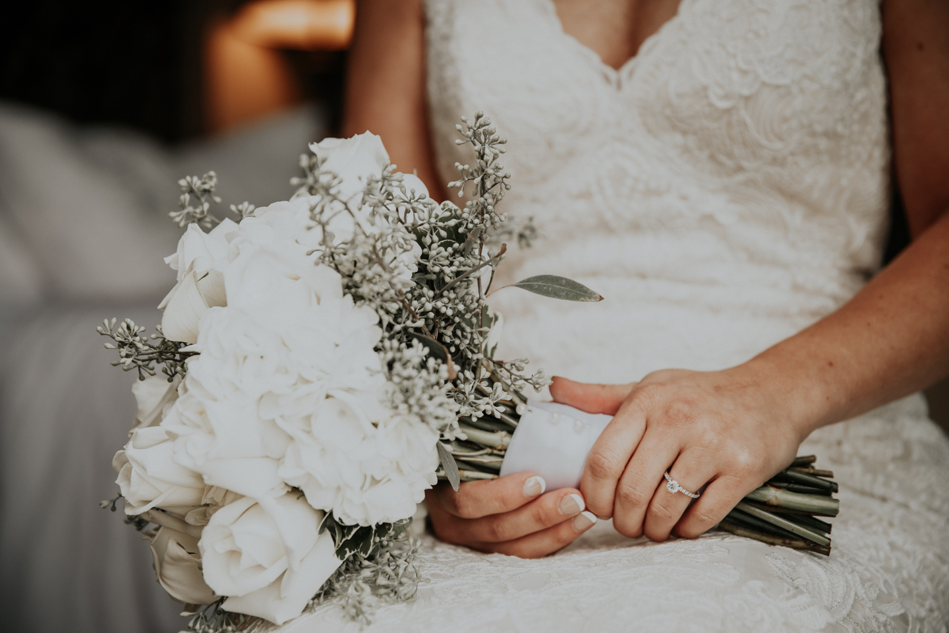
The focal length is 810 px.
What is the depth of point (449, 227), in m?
0.421
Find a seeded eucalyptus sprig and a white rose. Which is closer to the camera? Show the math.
Seeded eucalyptus sprig: at (144, 349), depth ≈ 43.6 cm
White rose: at (359, 458), depth ≈ 36.0 cm
Depths: 36.0 < 43.6
Answer: white rose
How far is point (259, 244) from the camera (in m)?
0.375
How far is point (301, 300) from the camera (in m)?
0.372
